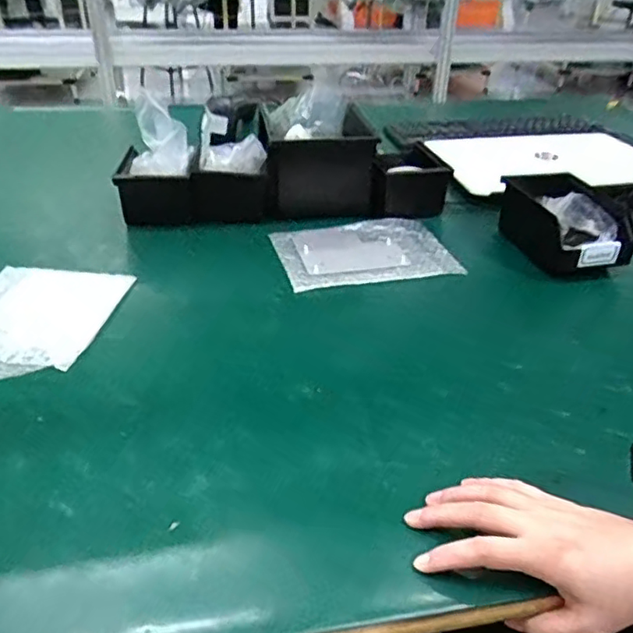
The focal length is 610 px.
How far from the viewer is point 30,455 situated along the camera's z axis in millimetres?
499

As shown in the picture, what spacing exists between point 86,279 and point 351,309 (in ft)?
1.032

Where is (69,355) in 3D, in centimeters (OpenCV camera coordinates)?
(-24.3, 3.8, 60.2)

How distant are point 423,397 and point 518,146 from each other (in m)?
0.760

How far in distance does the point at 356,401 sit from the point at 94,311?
0.312m

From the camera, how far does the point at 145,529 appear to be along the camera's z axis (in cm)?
44.3

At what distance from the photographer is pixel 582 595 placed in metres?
0.388

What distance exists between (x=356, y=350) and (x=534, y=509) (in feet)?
0.817

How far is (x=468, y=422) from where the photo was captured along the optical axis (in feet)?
1.785

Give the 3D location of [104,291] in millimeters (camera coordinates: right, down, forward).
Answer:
(-244, -28, 703)

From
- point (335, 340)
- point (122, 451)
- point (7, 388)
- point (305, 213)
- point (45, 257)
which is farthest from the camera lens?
point (305, 213)

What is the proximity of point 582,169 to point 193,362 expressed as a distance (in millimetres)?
887

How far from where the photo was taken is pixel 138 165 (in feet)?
2.657

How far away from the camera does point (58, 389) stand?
56.8 centimetres

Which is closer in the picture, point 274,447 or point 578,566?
point 578,566

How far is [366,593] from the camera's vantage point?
0.408 metres

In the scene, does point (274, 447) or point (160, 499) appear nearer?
point (160, 499)

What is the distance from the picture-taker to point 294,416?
1.769 ft

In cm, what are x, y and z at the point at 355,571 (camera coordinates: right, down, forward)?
(2.7, 17.6, 42.2)

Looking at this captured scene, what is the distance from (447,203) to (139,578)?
0.694 meters

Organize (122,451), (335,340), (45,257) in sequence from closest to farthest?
(122,451) < (335,340) < (45,257)

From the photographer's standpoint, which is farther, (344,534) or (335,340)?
(335,340)

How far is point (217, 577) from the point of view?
0.412 m
